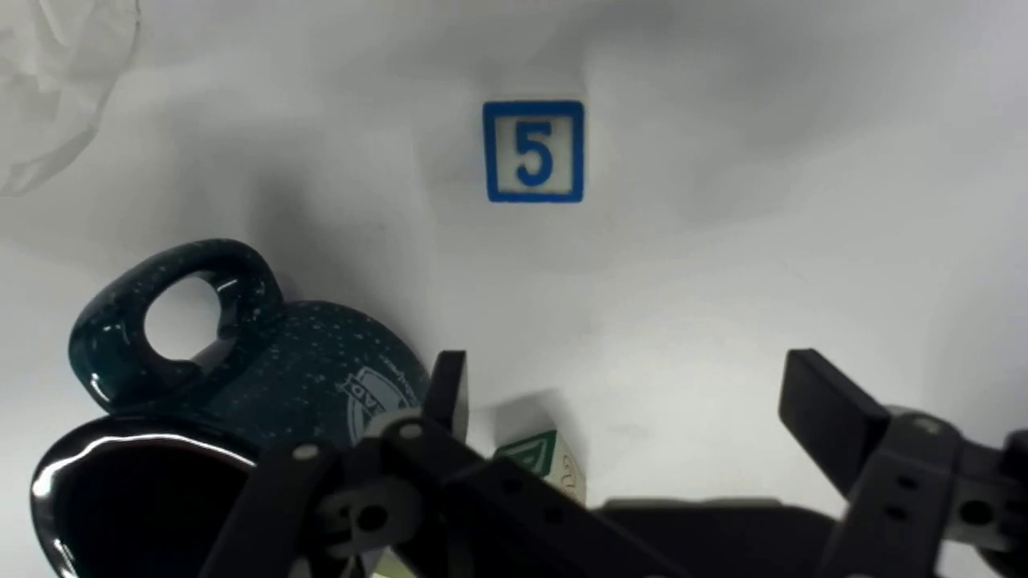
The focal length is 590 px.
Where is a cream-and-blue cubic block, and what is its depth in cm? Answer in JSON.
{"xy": [533, 129], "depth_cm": 17.0}
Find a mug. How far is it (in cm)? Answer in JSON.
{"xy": [305, 368], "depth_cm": 19.6}
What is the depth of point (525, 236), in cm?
21.8
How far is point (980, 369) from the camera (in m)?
0.211
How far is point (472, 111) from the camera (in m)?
0.203
